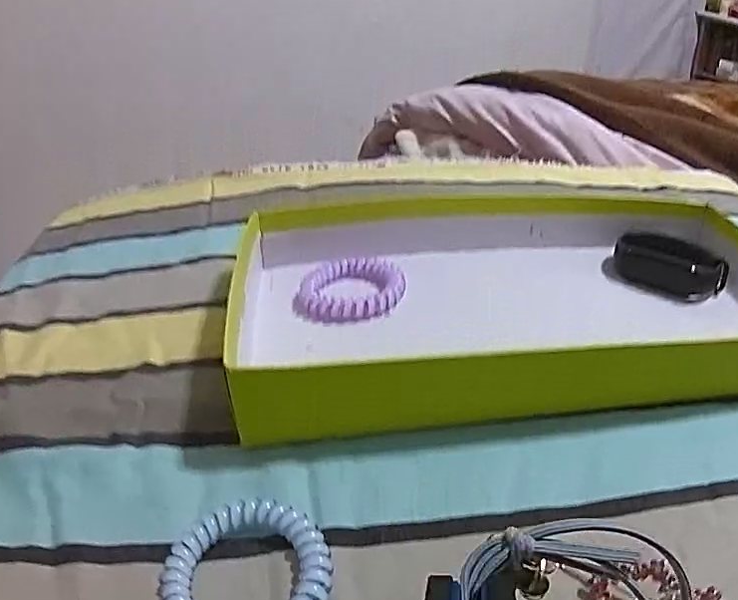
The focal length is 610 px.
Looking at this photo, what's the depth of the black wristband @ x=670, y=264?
Depth: 30.1 centimeters.

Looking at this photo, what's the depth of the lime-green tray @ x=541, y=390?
Depth: 21.6 centimeters.

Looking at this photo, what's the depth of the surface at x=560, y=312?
Depth: 29.1 centimeters.

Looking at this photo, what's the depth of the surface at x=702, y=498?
Depth: 18.5 centimeters.

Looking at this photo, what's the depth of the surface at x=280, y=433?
Depth: 21.4 centimeters.

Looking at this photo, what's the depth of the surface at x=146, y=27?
Depth: 111.7 centimeters.

